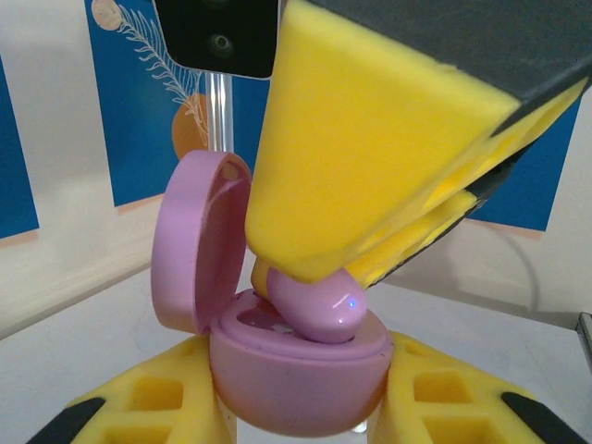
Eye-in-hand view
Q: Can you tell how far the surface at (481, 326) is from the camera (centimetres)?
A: 55 centimetres
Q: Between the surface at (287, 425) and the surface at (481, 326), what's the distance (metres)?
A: 0.57 metres
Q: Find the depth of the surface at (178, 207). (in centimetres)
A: 6 centimetres
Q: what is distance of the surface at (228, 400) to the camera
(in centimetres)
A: 7 centimetres
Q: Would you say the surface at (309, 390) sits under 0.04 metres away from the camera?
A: no
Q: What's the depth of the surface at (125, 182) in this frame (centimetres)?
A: 65 centimetres
